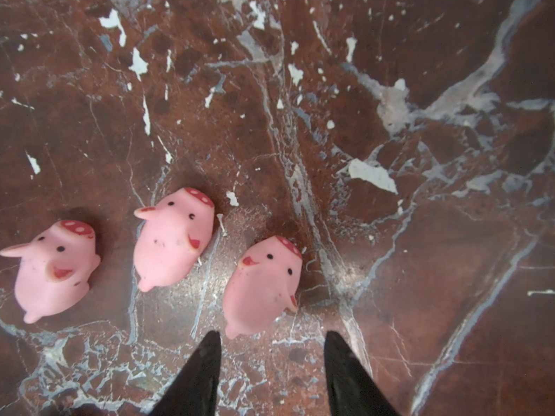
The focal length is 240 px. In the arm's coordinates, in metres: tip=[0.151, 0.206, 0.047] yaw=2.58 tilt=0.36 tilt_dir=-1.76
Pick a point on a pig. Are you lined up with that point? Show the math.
Pig: pixel (59, 257)
Where the gripper would land: (276, 291)
Gap right in the image ≈ -0.106 m
Gap up in the image ≈ 0.023 m
Image right, in the arm's axes = (cos(yaw), sin(yaw)) = (cos(2.58), sin(2.58)) = (-0.846, 0.533)
Image up, in the arm's axes = (-sin(yaw), cos(yaw)) = (-0.533, -0.846)
Move = gap right × image right + gap up × image up = -0.106 × (-0.846, 0.533) + 0.023 × (-0.533, -0.846) = (0.077, -0.076) m
Goal = tip + move = (0.151, 0.206) + (0.077, -0.076) = (0.228, 0.130) m
Length of the move = √(0.077² + (-0.076)²) = 0.108 m
Lined up (within 0.02 m)? 0.108 ≥ 0.02, so no
